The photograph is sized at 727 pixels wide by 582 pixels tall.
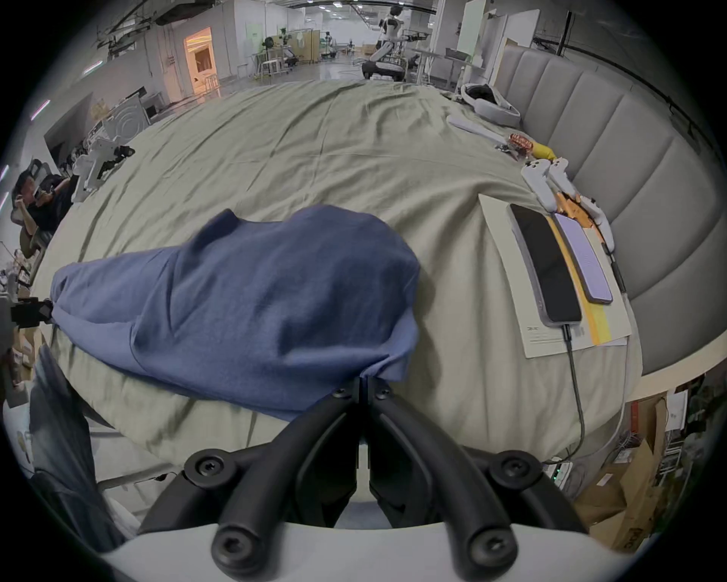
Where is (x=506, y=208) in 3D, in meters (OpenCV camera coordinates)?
(0.195, -0.114, 0.239)

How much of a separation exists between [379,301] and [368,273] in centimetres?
2.2

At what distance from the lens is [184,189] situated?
0.223 meters

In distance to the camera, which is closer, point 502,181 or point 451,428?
point 451,428

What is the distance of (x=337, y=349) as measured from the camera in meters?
0.133

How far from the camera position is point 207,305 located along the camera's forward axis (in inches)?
5.62

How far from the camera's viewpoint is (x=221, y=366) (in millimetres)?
126

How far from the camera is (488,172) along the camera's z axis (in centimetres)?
28.0

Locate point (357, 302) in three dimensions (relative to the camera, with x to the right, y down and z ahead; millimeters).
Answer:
(-4, 8, 147)

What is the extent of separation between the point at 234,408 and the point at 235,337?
2.17 inches

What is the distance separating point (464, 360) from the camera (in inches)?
5.95

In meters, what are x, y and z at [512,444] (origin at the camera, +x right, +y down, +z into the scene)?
(0.121, 0.124, 0.118)

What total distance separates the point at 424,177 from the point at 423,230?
0.099m

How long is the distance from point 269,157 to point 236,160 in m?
0.059

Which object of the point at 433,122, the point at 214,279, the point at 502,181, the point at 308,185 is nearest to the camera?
the point at 214,279

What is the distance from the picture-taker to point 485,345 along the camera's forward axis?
0.517 ft

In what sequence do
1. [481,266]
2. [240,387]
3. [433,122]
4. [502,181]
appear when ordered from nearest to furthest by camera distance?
[240,387] < [481,266] < [502,181] < [433,122]

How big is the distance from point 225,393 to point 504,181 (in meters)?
0.438

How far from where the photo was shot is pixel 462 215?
22.1 centimetres

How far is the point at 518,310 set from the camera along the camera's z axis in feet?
0.572

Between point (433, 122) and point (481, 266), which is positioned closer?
point (481, 266)

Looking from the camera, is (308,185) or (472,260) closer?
(472,260)

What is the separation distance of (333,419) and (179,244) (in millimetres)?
243
